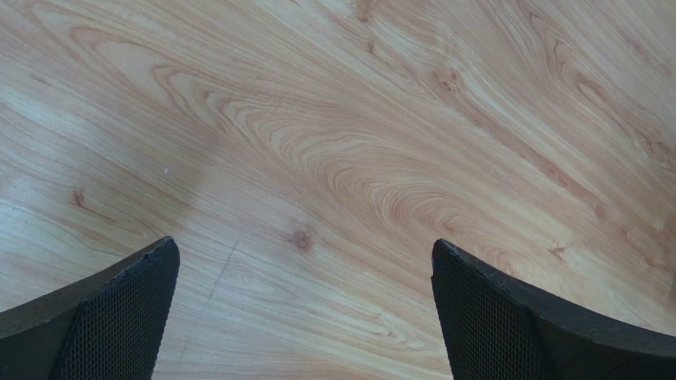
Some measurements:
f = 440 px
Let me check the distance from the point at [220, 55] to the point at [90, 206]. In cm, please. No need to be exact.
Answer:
11 cm
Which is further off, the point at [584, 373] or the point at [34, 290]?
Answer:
the point at [34, 290]
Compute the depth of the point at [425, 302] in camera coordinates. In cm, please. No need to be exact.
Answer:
34 cm
